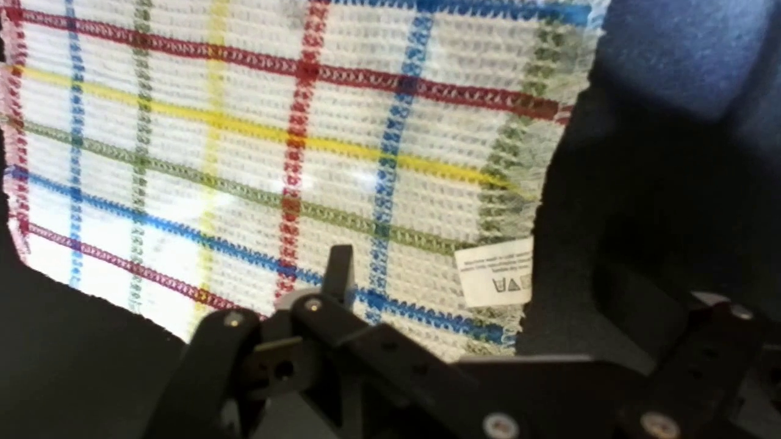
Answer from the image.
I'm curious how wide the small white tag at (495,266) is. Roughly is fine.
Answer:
3 centimeters.
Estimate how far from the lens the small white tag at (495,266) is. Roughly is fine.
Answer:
16 centimeters.
